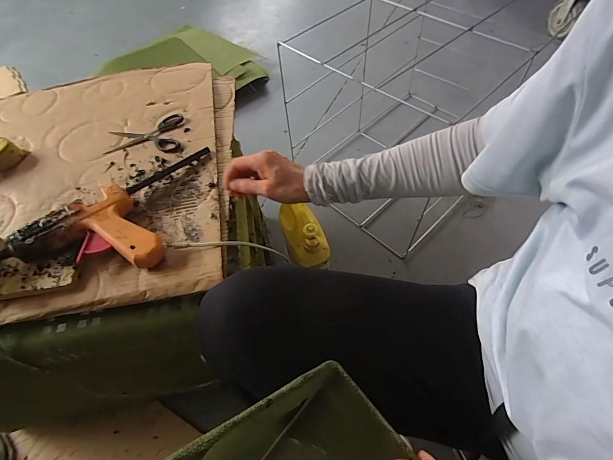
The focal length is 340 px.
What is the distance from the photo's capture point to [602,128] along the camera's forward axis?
0.683 feet

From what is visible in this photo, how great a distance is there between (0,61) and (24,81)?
36.2cm

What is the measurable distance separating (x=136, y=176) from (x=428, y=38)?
36.96 inches

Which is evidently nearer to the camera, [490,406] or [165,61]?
[490,406]

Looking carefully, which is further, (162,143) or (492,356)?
(162,143)

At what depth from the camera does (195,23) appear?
5.265ft

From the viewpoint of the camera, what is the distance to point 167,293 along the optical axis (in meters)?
0.44

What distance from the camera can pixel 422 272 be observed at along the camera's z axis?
0.82 metres

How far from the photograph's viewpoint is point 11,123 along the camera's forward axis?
675mm

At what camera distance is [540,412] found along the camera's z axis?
23.7 cm

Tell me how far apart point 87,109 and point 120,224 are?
36.0cm

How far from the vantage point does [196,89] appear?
696 millimetres

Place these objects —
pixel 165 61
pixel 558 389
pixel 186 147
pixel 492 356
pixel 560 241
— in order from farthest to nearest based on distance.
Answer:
pixel 165 61
pixel 186 147
pixel 492 356
pixel 560 241
pixel 558 389

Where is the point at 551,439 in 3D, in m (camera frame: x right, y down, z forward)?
(0.170, 0.146, 0.233)

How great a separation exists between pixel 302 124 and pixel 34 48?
4.489 feet

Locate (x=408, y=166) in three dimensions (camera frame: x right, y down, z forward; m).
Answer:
(0.124, -0.077, 0.406)

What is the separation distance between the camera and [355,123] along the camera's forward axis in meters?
1.06

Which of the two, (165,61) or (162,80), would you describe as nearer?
(162,80)

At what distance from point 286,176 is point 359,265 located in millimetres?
463

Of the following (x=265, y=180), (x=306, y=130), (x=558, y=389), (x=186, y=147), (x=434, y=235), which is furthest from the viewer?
(x=306, y=130)

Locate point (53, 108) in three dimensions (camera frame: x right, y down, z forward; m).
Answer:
(-0.522, -0.251, 0.693)

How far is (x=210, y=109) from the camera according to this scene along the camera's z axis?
0.65 m

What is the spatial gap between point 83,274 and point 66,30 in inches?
66.56
